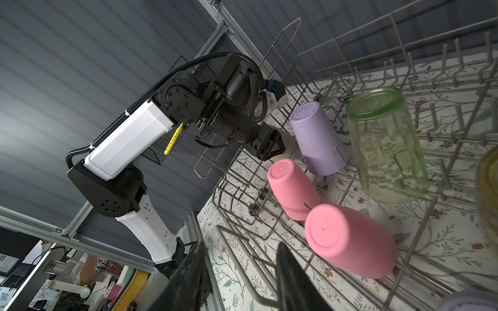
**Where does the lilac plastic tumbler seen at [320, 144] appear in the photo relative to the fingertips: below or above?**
Above

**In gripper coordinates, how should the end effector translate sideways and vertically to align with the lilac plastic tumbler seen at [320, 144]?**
14.5cm right, 4.3cm down

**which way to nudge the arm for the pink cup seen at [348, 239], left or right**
Right

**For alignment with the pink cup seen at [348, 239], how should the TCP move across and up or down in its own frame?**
11.5cm right, 7.5cm down

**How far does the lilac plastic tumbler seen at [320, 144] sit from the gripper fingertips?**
~27.9cm

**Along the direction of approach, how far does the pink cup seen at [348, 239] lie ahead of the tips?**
~6.9cm

